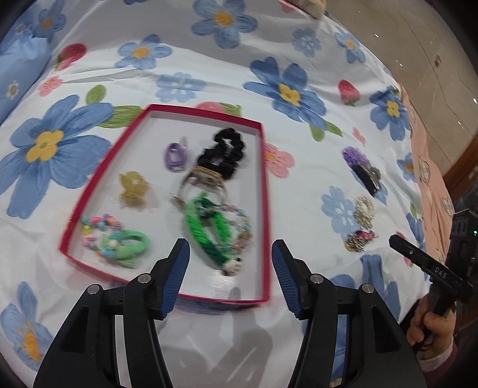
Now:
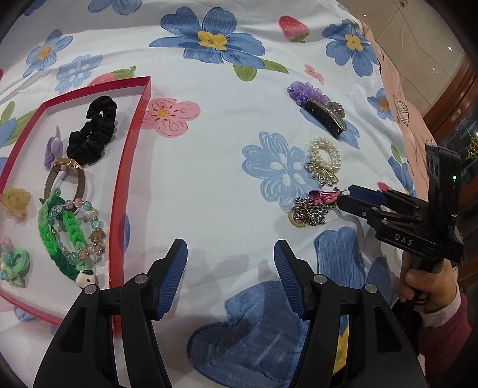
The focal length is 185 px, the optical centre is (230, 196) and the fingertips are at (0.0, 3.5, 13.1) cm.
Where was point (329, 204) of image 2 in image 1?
[366, 240]
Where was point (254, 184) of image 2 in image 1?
[327, 220]
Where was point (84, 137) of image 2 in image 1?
[215, 157]
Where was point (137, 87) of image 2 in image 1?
[250, 128]
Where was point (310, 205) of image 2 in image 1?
[356, 239]
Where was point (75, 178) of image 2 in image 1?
[208, 188]
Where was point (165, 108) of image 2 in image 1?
[270, 152]
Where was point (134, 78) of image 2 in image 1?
[247, 119]
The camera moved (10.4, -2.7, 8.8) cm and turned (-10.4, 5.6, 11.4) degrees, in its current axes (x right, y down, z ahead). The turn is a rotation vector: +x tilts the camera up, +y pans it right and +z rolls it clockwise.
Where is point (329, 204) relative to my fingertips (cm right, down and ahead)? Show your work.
Same point in image 1: (366, 240)
Lens distortion: too large to triangulate
Estimated depth ≈ 19.9 cm
Right of the camera ≈ 11.9 cm
Down from the camera ≈ 1.0 cm
From the fingertips = (right, down, depth) − fingertips = (11.9, 1.0, 19.9) − (0.0, 3.5, 13.1) = (11.9, -2.5, 6.8) cm
Would the fingertips close on that exact spot? no
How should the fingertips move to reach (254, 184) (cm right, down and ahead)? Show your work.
Same point in image 1: (327, 220)
Lens distortion: too large to triangulate
Estimated depth ≈ 18.8 cm
Right of the camera = (x − centre x) × depth ÷ focal length = (254 − 230) × 18.8 ÷ 185 = 2.4 cm
Down from the camera = (y − centre y) × depth ÷ focal length = (184 − 196) × 18.8 ÷ 185 = -1.2 cm
From the fingertips = (right, down, depth) − fingertips = (2.4, -1.2, 18.8) − (0.0, 3.5, 13.1) = (2.4, -4.7, 5.7) cm
Would the fingertips close on that exact spot? no
